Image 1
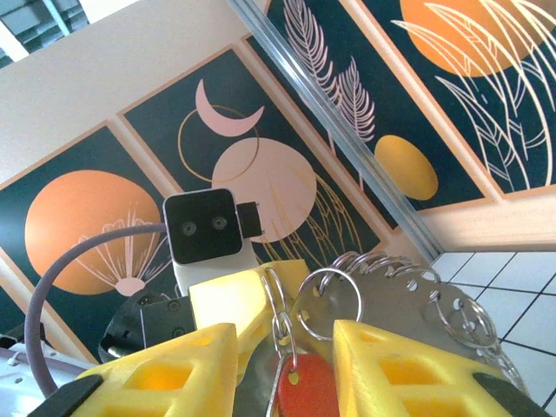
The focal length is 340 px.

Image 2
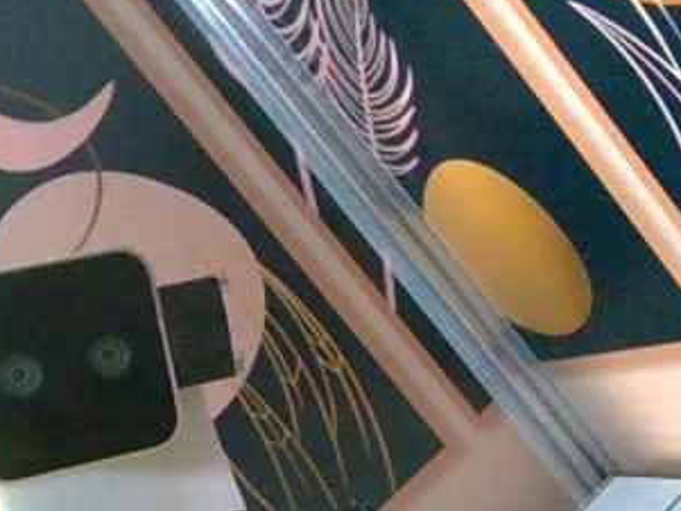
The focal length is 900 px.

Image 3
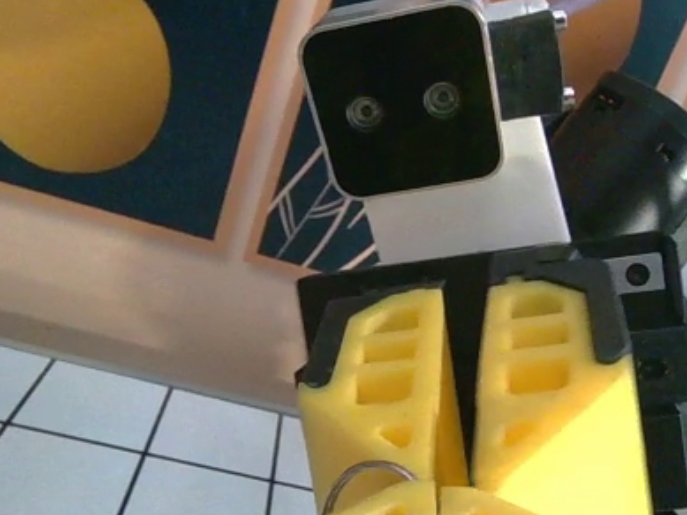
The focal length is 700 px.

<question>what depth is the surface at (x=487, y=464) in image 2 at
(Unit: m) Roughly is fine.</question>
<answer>around 0.85 m</answer>
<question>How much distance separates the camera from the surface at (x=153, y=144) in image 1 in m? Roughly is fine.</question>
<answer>around 0.77 m</answer>
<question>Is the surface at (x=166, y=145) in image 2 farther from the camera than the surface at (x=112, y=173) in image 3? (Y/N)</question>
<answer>Y</answer>
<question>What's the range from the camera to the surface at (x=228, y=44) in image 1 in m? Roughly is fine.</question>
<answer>around 0.84 m</answer>
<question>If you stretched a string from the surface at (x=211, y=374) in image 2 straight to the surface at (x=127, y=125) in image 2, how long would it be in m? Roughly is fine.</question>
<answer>around 0.65 m</answer>
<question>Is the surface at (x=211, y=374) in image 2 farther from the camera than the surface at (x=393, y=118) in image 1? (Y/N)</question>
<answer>N</answer>
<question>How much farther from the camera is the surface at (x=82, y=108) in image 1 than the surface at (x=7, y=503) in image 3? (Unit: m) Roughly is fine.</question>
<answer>0.27 m</answer>
